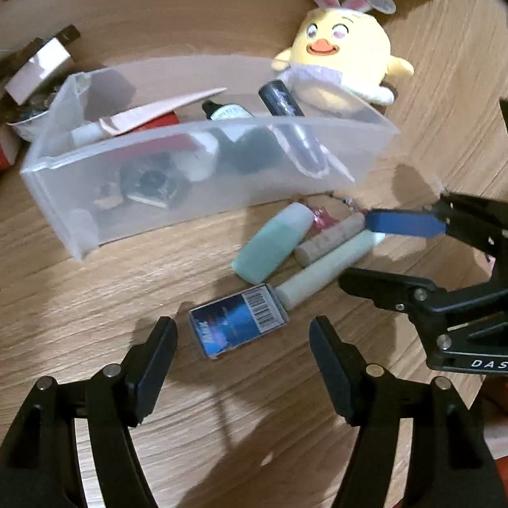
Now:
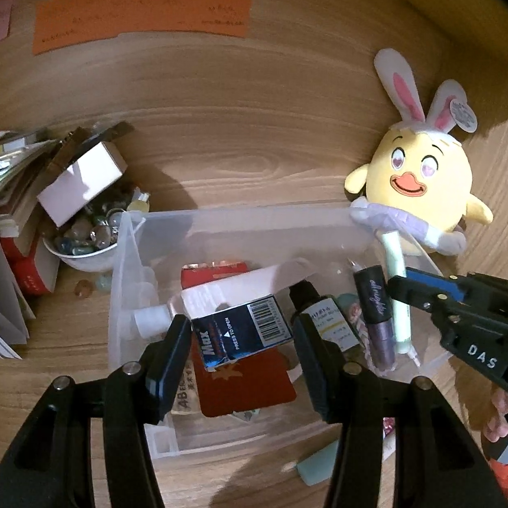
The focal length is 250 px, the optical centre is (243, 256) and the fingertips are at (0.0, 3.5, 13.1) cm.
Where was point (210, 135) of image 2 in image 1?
[142, 31]
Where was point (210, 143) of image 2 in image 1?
[142, 37]
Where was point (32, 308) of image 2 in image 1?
out of view
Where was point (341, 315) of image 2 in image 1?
[247, 114]
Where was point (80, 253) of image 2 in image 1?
[35, 115]
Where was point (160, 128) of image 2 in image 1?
[101, 31]
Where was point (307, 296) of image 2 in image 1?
[215, 107]
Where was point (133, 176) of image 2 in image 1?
[81, 68]
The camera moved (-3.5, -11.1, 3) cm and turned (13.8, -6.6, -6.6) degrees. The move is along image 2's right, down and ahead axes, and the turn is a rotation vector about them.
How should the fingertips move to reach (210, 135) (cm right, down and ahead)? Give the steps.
Match in image 1: (142, 31)
Lens distortion: too large to triangulate
Depth by eye ≈ 24.2 cm
Right of the camera ≈ -3.5 cm
Down from the camera ≈ -12.9 cm
From the fingertips = (right, down, depth) - fingertips = (-3.5, -12.9, 24.2) - (0.0, 3.5, 13.1) = (-3.5, -16.4, 11.1) cm
Between the fingers? no
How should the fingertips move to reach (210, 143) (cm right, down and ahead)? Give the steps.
Match in image 1: (142, 37)
Lens distortion: too large to triangulate
Depth by eye ≈ 24.9 cm
Right of the camera ≈ -3.6 cm
Down from the camera ≈ -12.2 cm
From the fingertips = (right, down, depth) - fingertips = (-3.6, -12.2, 24.9) - (0.0, 3.5, 13.1) = (-3.6, -15.7, 11.8) cm
Between the fingers? no
